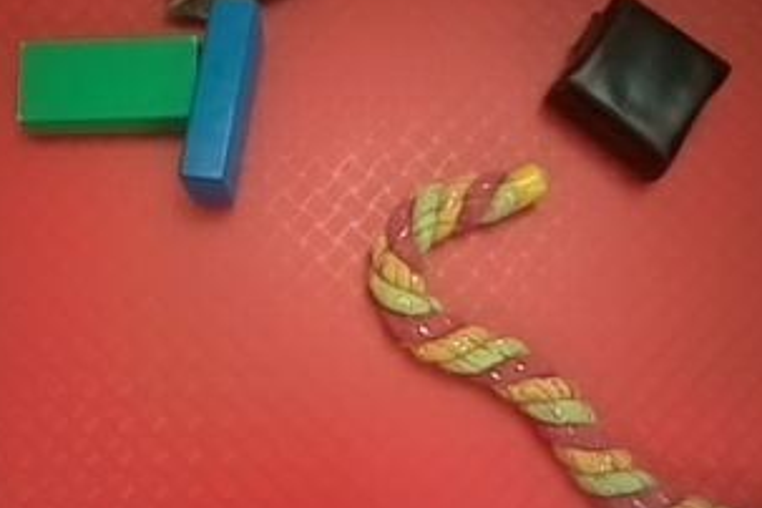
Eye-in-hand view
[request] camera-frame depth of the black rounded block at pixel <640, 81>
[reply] Approximately 10 in
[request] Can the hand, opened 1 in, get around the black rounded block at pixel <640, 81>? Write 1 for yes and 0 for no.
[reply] 0
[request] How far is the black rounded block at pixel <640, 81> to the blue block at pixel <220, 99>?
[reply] Approximately 5 in
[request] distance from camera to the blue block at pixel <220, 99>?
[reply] Approximately 10 in
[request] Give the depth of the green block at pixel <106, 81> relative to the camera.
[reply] Approximately 11 in
